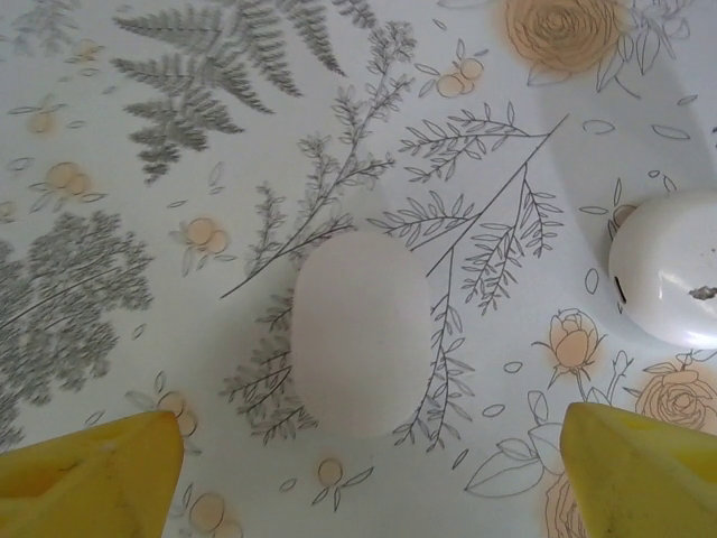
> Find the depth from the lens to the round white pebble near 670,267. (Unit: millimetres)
I'd estimate 126 millimetres.
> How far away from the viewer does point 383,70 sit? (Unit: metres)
Roughly 0.163 metres from the viewpoint.
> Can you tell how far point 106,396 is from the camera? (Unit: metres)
Approximately 0.151 metres.
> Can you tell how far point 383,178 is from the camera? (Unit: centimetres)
Point 383,178 sits about 15.7 centimetres away.
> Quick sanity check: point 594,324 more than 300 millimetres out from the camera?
No.
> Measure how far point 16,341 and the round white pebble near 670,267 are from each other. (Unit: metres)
It comes to 0.219 metres.
